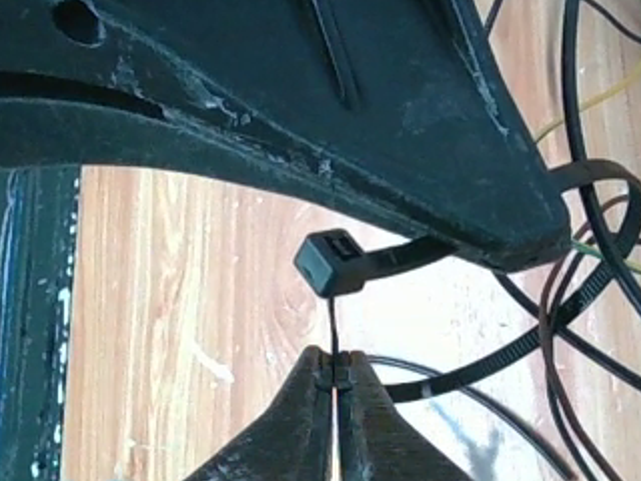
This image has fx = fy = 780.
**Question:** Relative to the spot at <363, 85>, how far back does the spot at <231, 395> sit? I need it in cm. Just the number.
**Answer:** 20.4

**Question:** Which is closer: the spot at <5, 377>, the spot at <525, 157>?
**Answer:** spot at <525, 157>

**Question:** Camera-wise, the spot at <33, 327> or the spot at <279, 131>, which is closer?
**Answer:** spot at <279, 131>

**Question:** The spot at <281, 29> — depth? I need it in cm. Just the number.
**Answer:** 13.3

